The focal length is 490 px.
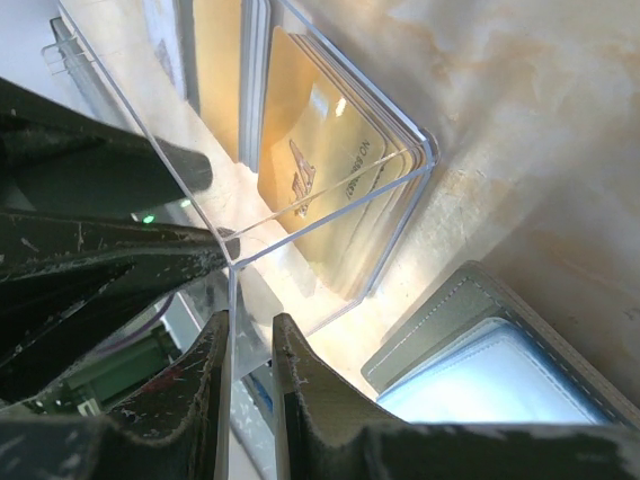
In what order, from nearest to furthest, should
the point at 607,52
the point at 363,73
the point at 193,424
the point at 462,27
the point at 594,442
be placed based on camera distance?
the point at 594,442, the point at 193,424, the point at 607,52, the point at 462,27, the point at 363,73

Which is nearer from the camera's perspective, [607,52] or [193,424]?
[193,424]

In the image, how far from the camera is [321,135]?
0.149m

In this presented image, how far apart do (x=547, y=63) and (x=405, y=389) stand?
106 mm

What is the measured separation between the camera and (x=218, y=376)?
92mm

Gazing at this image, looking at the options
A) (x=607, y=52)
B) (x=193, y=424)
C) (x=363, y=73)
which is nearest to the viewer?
(x=193, y=424)

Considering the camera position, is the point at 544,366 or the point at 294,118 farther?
the point at 294,118

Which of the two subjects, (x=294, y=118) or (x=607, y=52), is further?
(x=294, y=118)

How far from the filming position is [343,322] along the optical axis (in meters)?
0.230

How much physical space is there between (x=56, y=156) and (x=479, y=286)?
0.374ft

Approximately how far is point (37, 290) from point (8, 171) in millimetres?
36

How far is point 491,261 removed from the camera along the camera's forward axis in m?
0.132

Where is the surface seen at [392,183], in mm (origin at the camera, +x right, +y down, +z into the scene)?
(19, -15, 131)

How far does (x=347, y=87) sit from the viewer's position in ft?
0.452

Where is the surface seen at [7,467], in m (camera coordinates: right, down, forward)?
(-0.020, 0.014, 0.028)

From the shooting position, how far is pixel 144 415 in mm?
70

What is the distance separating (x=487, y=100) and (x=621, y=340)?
5.9 cm

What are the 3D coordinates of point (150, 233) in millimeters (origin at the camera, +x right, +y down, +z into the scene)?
(-44, -2, 122)

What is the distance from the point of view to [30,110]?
11.7cm

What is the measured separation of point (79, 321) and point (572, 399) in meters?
0.125

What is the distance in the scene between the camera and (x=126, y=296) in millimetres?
135

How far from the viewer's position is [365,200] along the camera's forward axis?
0.138m

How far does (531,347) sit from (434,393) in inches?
1.81
